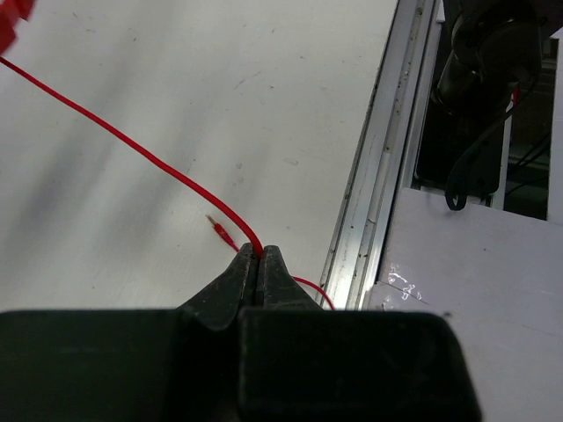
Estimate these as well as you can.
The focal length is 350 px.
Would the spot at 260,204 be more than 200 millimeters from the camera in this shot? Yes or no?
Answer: yes
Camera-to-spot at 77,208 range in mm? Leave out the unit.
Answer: 348
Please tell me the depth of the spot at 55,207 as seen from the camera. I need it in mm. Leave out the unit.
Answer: 352
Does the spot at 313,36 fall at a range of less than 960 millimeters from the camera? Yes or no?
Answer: yes
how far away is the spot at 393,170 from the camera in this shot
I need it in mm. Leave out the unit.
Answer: 333
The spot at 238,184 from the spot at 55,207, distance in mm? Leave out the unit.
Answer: 192
